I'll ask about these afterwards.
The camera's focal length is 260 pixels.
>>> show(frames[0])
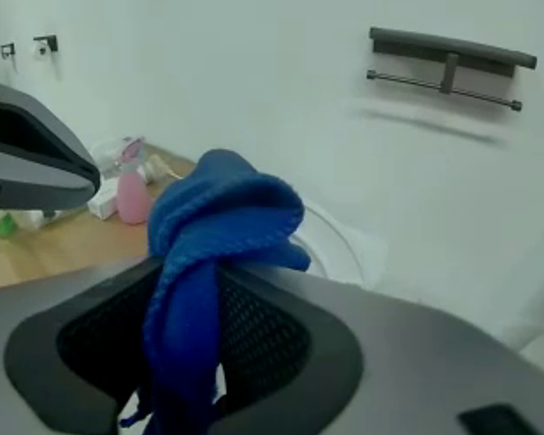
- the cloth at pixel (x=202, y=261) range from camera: 103 mm
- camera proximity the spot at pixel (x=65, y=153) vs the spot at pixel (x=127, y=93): the spot at pixel (x=65, y=153)
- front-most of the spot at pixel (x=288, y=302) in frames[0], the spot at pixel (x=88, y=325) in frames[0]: the spot at pixel (x=88, y=325) in frames[0]
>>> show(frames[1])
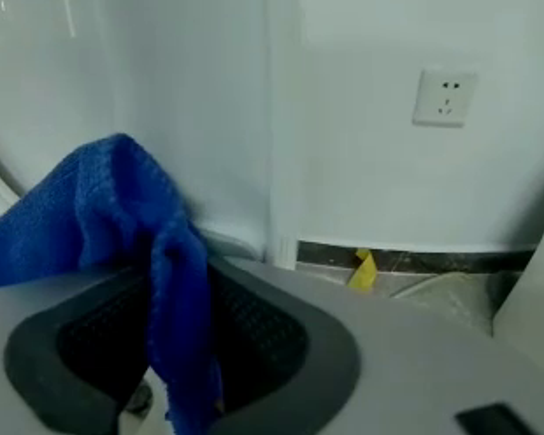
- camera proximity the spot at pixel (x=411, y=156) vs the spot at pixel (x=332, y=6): the spot at pixel (x=332, y=6)
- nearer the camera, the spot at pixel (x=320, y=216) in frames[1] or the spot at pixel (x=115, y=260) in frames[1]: the spot at pixel (x=115, y=260) in frames[1]
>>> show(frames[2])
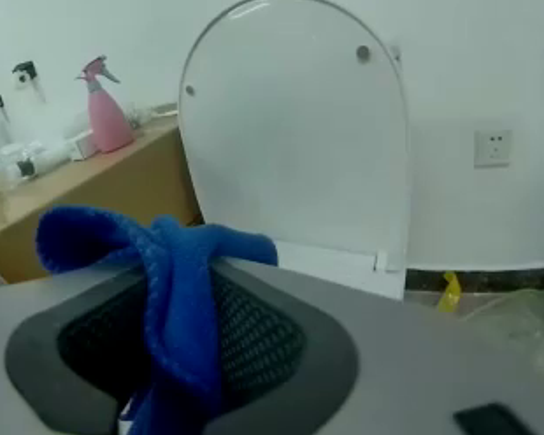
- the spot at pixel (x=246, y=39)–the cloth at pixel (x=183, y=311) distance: 359 mm
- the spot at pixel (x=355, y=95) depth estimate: 310 mm
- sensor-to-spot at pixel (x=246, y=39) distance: 317 mm
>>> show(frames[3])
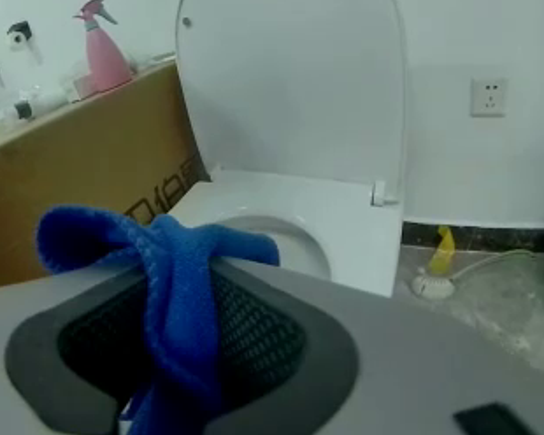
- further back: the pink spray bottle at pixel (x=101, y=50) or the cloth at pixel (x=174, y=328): the pink spray bottle
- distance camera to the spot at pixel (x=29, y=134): 230 mm
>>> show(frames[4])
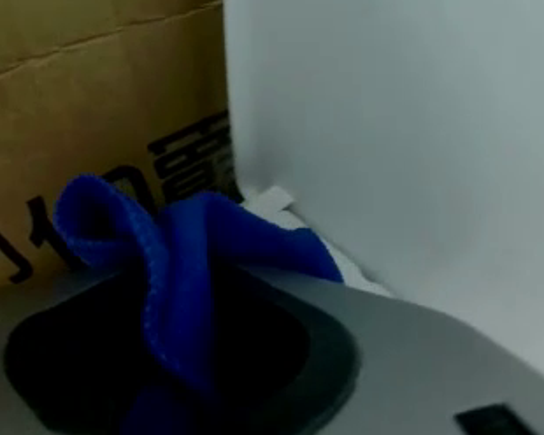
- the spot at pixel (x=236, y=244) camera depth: 111 mm
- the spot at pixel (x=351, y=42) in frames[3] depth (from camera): 294 mm
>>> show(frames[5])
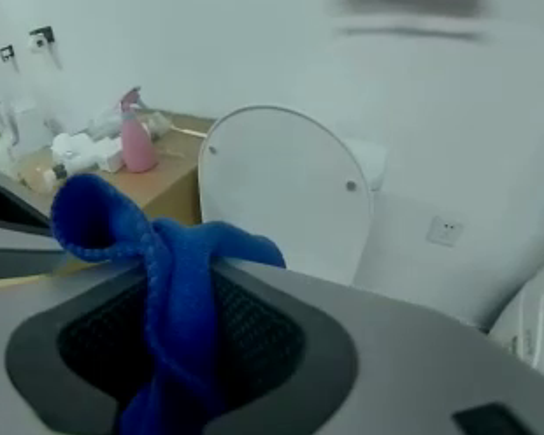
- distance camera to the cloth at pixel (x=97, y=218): 99 mm
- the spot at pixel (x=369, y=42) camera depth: 517 mm
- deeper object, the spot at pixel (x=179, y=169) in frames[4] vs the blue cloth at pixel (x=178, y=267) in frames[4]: the spot at pixel (x=179, y=169) in frames[4]
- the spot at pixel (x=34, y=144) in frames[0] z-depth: 128 mm
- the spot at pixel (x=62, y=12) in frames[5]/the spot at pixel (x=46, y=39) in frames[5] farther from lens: the spot at pixel (x=46, y=39) in frames[5]
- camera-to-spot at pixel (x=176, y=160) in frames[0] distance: 873 mm
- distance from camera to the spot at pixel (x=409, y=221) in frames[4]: 99 mm
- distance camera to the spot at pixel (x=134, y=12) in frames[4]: 83 mm
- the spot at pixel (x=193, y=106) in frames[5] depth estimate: 832 mm
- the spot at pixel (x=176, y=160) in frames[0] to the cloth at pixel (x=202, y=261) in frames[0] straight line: 854 mm
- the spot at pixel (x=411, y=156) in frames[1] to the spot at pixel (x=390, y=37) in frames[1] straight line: 205 mm
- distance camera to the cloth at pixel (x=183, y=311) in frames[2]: 94 mm
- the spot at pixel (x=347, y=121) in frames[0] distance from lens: 601 mm
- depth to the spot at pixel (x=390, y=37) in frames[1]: 298 mm
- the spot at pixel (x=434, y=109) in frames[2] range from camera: 530 mm
